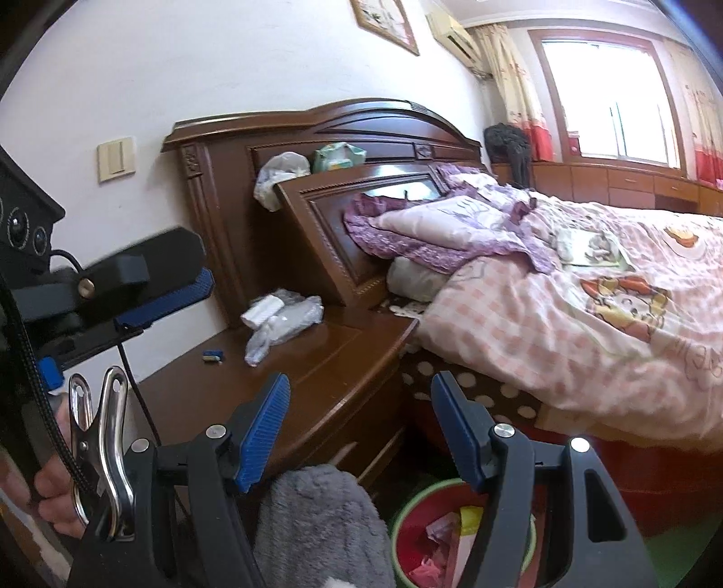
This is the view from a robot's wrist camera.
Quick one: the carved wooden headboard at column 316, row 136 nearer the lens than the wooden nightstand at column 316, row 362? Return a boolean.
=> false
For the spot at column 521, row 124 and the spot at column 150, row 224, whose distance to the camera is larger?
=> the spot at column 521, row 124
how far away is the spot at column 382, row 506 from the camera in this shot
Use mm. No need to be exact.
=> 509 mm
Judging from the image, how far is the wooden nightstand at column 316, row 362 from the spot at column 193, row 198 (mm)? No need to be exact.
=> 414 mm
